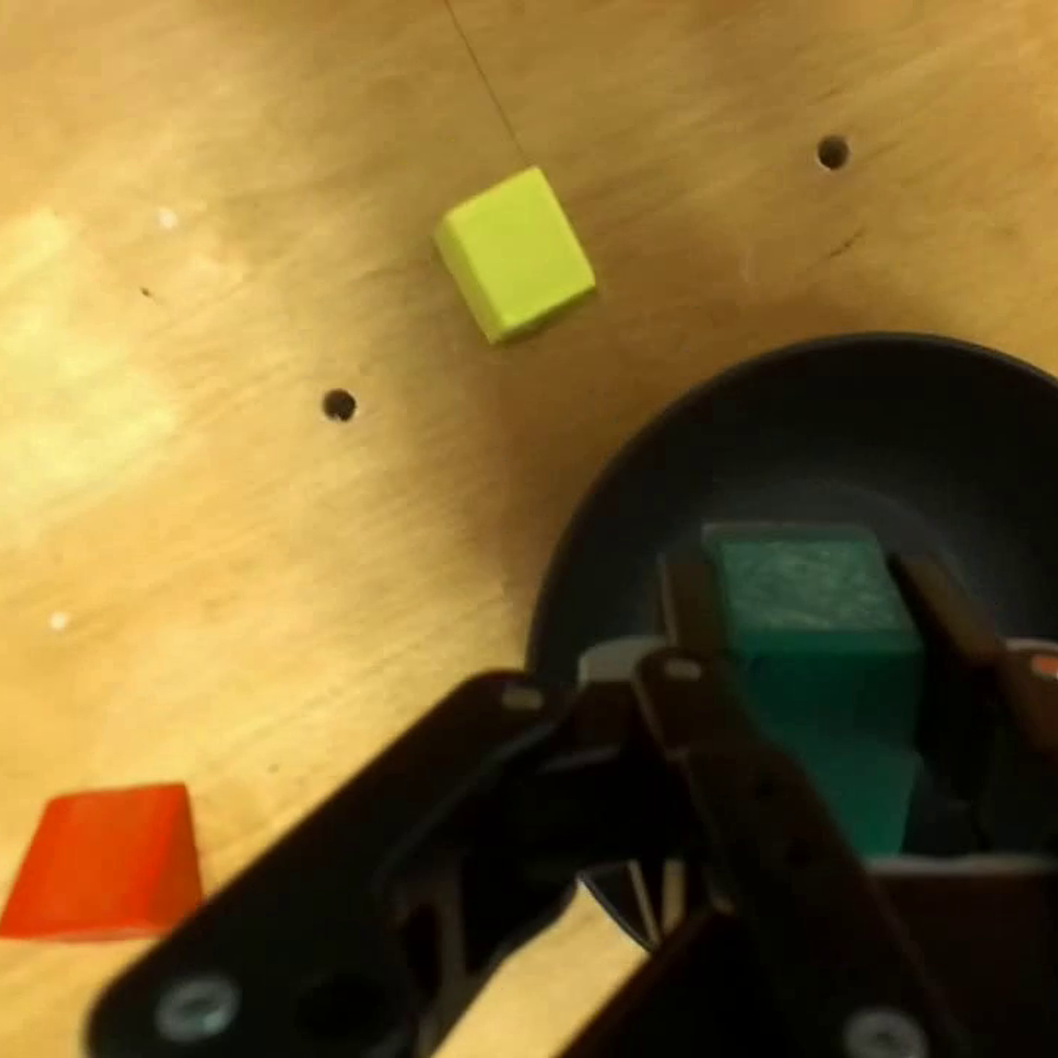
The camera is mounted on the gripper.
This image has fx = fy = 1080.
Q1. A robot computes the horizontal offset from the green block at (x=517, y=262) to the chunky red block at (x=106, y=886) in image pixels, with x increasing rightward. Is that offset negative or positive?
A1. negative

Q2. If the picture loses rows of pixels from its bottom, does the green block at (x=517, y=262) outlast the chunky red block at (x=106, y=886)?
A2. yes

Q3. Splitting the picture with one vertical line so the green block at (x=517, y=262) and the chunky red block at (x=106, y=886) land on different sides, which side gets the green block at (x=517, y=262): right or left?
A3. right

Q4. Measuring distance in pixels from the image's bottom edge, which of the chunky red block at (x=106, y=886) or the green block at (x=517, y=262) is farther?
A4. the green block

